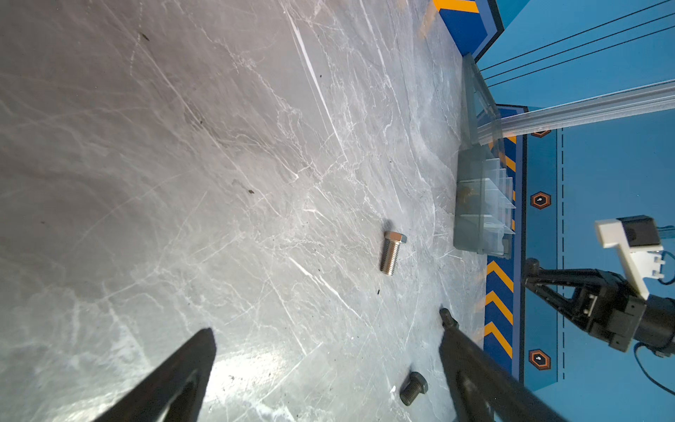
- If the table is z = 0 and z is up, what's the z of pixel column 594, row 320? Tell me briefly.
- Its height is 188 mm.
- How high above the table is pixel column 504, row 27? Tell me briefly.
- Its height is 79 mm.
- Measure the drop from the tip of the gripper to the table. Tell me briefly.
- I'd estimate 102 mm.
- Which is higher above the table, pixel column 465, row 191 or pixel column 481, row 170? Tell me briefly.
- It's pixel column 481, row 170.
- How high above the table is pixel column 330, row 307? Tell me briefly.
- It's 0 mm up.
